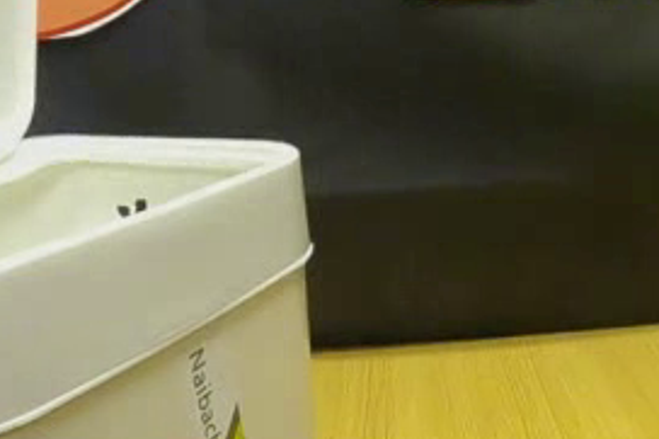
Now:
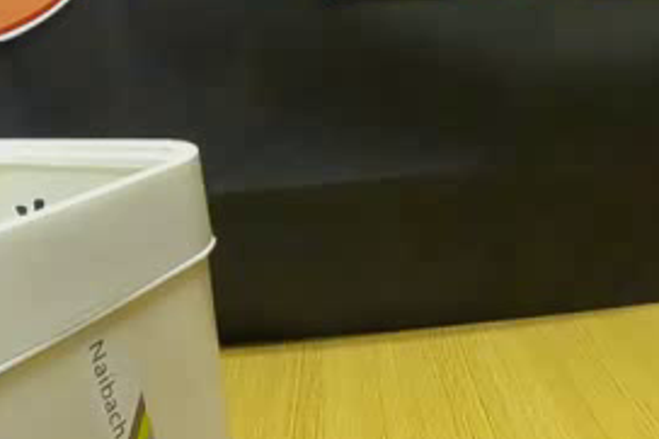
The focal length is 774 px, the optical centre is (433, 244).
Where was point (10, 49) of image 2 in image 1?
[84, 44]
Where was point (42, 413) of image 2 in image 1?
[136, 423]
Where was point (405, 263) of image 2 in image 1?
[481, 270]
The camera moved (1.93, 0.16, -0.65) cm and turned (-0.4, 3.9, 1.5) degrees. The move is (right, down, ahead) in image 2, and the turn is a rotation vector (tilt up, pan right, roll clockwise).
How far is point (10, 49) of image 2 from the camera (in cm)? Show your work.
In image 1: (84, 44)
Lens distortion: too large to triangulate
Depth by eye ≈ 49.9 cm
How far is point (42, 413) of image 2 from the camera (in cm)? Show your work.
In image 1: (136, 423)
Lens distortion: too large to triangulate
Depth by eye ≈ 20.2 cm
